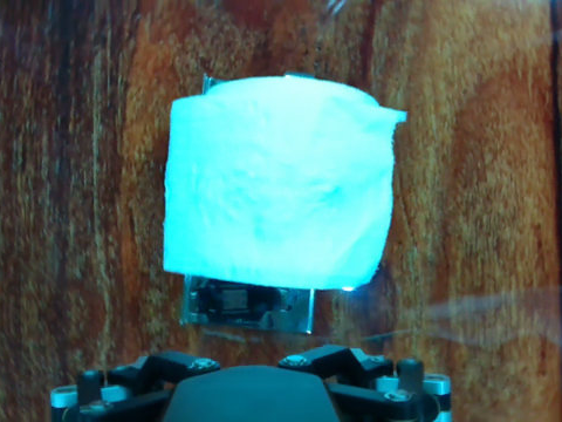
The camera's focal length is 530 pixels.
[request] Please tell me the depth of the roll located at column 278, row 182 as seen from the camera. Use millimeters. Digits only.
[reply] 288
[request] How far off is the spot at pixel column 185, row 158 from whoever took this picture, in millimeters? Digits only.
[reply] 318
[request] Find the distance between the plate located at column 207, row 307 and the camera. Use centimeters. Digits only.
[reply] 38.6
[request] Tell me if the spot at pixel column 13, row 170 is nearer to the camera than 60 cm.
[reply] yes
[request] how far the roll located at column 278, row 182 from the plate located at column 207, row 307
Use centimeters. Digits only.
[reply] 14.1
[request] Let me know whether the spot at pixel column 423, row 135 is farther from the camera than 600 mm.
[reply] no
